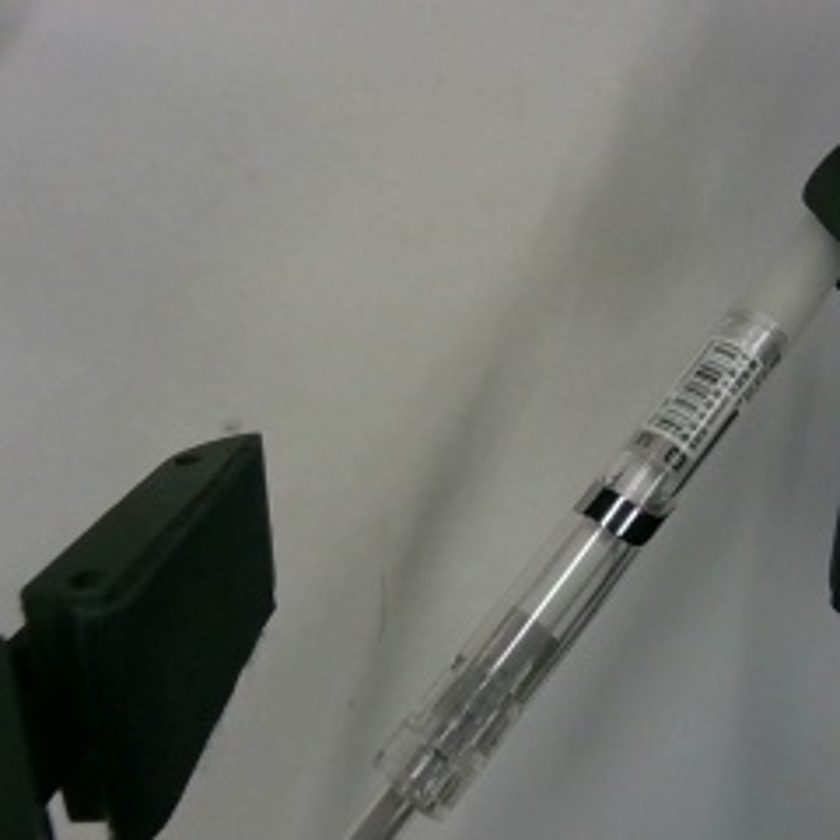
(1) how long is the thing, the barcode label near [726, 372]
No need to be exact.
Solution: 0.02 metres
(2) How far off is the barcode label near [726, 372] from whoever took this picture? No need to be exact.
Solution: 0.11 metres
